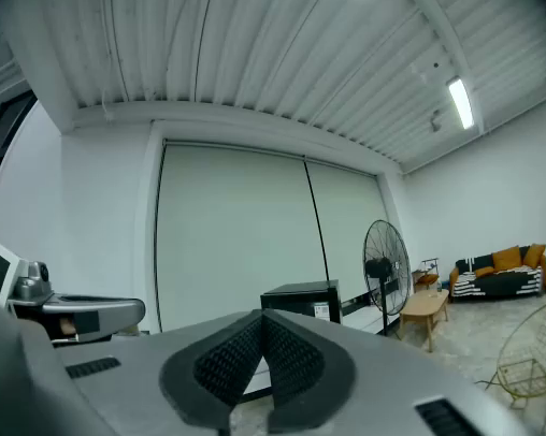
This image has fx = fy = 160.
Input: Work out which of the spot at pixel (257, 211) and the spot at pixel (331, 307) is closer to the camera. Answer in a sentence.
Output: I'd say the spot at pixel (331, 307).
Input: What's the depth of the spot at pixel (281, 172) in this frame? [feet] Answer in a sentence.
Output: Its depth is about 6.5 feet.
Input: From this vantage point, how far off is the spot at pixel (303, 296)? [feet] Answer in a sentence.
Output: That's 2.3 feet.
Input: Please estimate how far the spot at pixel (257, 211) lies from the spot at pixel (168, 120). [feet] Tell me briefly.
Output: Estimated: 4.4 feet.
